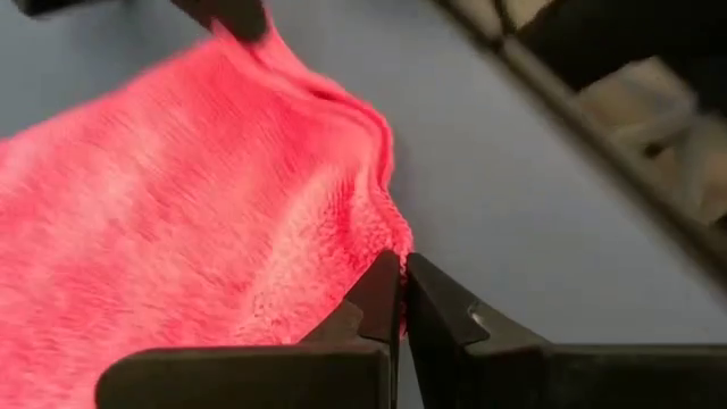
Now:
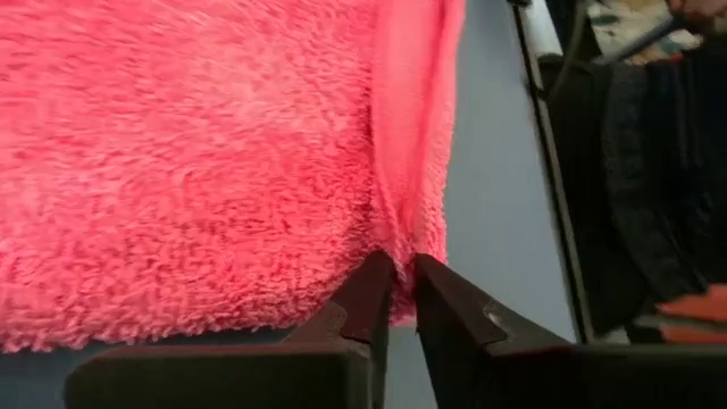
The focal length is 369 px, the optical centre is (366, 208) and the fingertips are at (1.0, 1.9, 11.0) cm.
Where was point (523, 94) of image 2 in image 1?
[474, 56]
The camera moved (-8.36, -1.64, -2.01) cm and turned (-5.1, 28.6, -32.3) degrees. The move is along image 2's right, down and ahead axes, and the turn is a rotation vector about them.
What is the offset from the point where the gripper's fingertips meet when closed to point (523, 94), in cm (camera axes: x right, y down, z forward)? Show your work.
In image 1: (474, 56)
Lens distortion: small
Corrected for the turn = (474, 56) rotated by (5.1, -28.6, 32.3) degrees = (367, 59)
Shift in x = 367 − 523 = -156 px
Pixels from centre = 367 − 366 = 1 px
Depth = (focal length × move right − pixels from centre × move ahead) ÷ shift = (369 × (-8.36) − 1 × (-2.01)) ÷ (-156) = (-3084.84 − (-2.01)) ÷ (-156) = -3082.83 ÷ (-156) = 19.8 cm
Right of the camera = (x − centre x) × depth ÷ focal length = (523 − 366) × 19.8 ÷ 369 = 8.4 cm
Down from the camera = (y − centre y) × depth ÷ focal length = (94 − 208) × 19.8 ÷ 369 = -6.1 cm
Offset = (right, down, depth) − fingertips = (8.4, -6.1, 19.8) − (1.0, 1.9, 11.0) = (7.4, -8.0, 8.8) cm
Would closing now pinch that exact spot? no
